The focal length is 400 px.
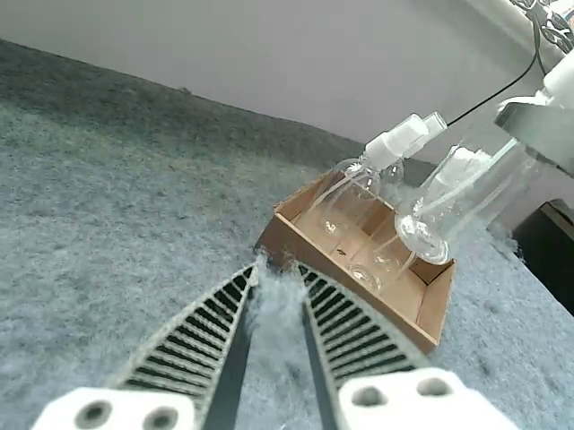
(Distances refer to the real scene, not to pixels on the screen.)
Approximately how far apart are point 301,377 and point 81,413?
0.195 metres

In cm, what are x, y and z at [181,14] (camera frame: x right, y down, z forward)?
(-10.6, -20.1, 41.1)

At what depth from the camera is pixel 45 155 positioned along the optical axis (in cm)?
29.1

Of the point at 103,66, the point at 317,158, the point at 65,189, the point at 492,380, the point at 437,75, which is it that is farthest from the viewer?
the point at 437,75

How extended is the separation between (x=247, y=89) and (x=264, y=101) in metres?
0.030

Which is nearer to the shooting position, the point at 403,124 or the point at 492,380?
the point at 403,124

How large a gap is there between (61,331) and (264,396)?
0.379ft

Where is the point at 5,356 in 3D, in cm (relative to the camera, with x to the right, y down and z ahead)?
(-12.8, 6.6, 18.5)

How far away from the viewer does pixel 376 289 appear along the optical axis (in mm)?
369

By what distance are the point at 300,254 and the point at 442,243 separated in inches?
4.51

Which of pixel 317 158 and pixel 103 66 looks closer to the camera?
pixel 103 66

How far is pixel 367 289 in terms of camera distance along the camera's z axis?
0.292 metres

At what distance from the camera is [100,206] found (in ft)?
0.925

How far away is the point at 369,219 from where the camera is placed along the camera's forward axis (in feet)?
1.425

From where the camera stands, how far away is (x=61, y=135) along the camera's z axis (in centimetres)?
31.6

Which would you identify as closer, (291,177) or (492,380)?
(492,380)

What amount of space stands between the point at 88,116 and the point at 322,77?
0.294 meters

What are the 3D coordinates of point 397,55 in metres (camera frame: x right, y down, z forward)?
(0.150, -0.213, 0.548)

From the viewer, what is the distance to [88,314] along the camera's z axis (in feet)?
0.721

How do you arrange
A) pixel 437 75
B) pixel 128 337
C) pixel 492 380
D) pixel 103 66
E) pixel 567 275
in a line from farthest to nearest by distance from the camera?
pixel 567 275, pixel 437 75, pixel 103 66, pixel 492 380, pixel 128 337

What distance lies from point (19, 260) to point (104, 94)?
21.9 centimetres

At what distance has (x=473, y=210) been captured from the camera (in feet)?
0.968

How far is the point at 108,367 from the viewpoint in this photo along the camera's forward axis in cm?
20.5
